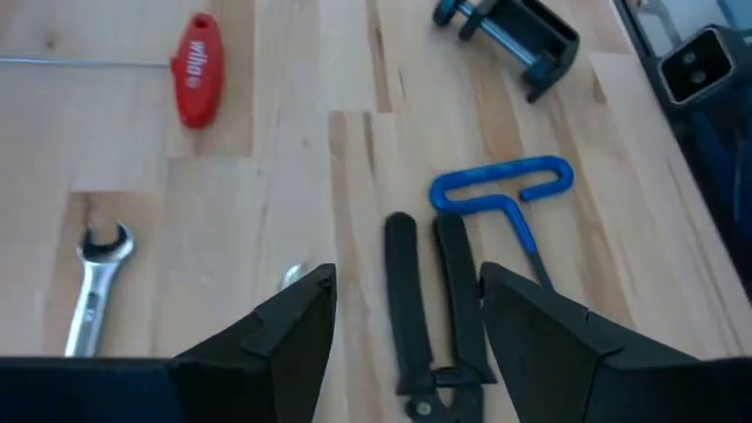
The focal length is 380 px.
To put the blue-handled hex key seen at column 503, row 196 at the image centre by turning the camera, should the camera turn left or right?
Right
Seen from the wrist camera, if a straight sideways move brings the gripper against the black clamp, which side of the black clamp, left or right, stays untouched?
Right
